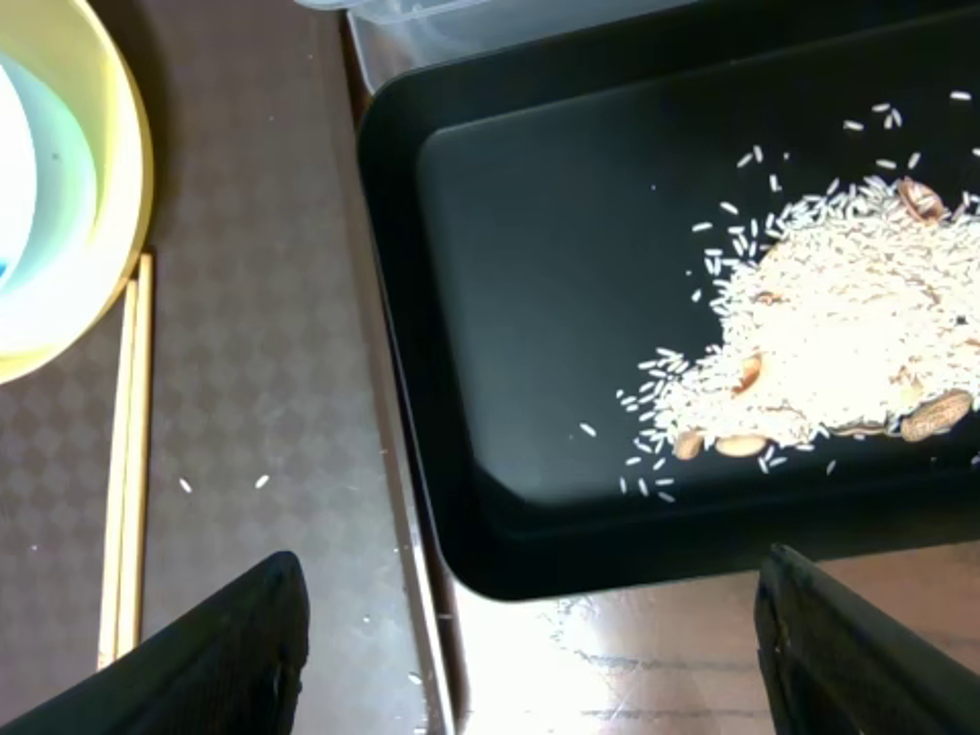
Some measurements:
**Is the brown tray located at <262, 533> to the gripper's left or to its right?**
left

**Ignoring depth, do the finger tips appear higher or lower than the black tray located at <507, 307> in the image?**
lower

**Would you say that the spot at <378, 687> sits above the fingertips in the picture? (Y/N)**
N

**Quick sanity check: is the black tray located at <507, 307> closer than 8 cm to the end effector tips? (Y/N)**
N

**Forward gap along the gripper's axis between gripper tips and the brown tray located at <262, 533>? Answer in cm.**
15.7

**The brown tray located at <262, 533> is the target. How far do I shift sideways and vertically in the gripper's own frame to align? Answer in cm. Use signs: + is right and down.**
[-11.2, 11.4]

